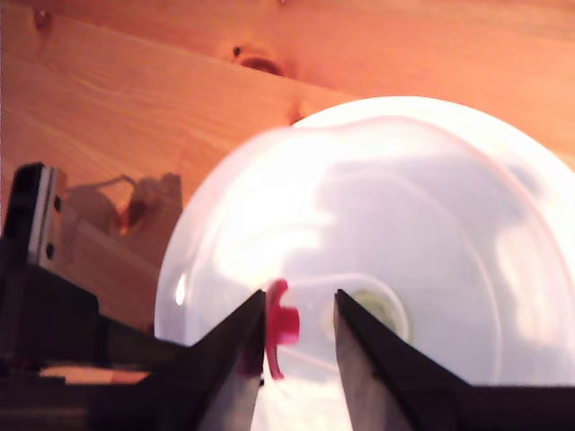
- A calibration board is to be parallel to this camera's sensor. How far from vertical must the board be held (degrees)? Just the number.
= 61
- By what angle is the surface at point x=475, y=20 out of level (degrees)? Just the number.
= 0
